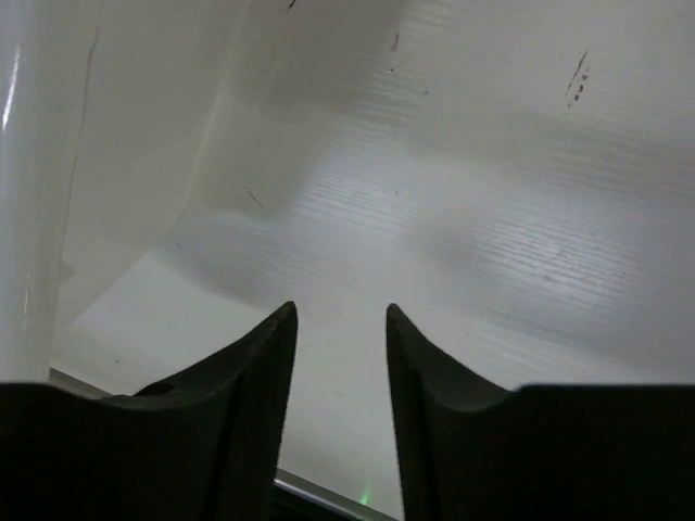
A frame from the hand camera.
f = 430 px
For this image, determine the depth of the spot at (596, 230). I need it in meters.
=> around 0.182 meters
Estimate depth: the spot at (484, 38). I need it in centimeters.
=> around 16.2 centimeters
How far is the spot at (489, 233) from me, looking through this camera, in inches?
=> around 7.8 inches
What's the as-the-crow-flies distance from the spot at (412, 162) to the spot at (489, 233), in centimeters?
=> around 4.9 centimeters
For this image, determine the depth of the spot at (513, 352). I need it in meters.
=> around 0.226 meters
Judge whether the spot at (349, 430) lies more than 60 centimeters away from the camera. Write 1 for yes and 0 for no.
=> 0
